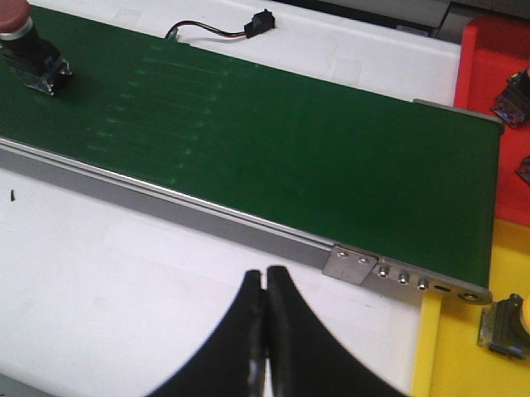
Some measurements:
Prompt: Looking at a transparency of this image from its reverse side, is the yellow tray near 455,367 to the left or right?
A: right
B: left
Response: B: left

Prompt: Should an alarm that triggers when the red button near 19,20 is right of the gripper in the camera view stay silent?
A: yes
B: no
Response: A: yes

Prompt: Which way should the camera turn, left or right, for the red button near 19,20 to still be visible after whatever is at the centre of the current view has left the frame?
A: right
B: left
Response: B: left

